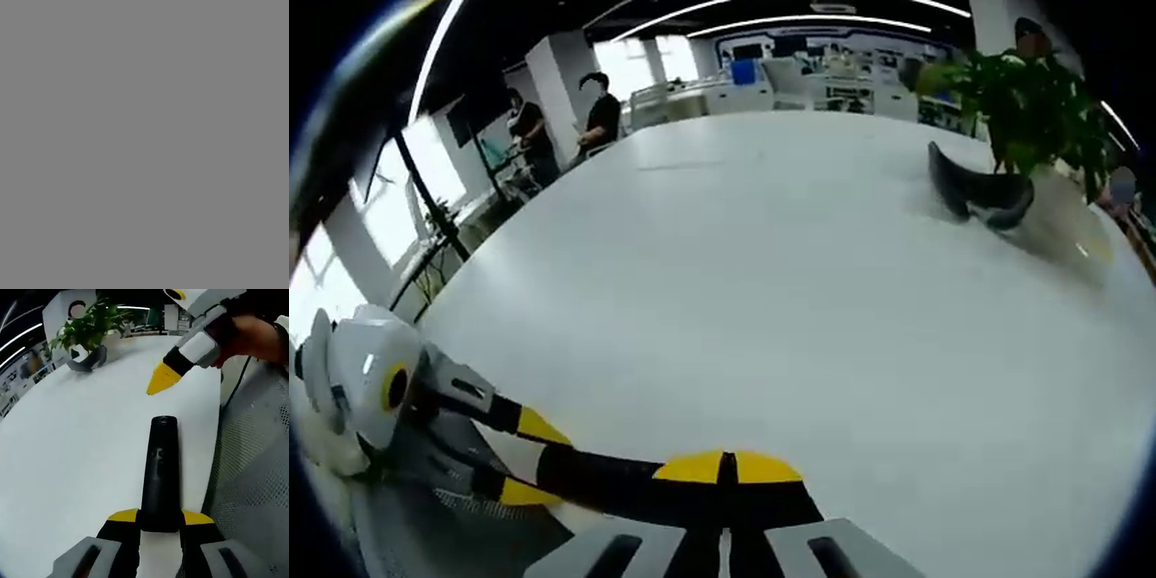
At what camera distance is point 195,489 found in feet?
0.41

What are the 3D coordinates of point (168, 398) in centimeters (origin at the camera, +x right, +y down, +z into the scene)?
(4.4, -6.8, 24.6)

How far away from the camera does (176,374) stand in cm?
11.8

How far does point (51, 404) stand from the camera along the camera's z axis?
330 mm

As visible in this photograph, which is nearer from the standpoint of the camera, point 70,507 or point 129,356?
point 70,507

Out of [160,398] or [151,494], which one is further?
[160,398]

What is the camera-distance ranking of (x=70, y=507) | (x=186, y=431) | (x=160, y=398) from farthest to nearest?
1. (x=160, y=398)
2. (x=186, y=431)
3. (x=70, y=507)

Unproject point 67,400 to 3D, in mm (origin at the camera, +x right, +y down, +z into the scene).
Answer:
(-218, -95, 317)

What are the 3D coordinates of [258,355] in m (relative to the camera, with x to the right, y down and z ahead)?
(0.135, -0.104, 0.095)

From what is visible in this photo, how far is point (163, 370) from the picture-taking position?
0.402ft

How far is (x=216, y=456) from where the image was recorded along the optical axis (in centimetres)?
15.6

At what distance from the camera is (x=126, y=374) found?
1.179ft

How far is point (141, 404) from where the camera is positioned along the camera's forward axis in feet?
0.80

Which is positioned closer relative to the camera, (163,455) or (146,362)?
(163,455)

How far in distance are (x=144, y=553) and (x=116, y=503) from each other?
0.209 feet

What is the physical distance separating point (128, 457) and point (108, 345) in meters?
0.53

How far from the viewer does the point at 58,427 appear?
0.789ft

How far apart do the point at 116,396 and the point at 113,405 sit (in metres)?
0.03

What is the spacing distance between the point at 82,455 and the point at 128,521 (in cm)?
13.4

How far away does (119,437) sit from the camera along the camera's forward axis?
7.63 inches

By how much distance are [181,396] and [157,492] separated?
194 mm

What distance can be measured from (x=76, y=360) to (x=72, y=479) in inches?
37.65

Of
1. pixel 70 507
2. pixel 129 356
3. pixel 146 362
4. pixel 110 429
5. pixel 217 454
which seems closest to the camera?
pixel 70 507
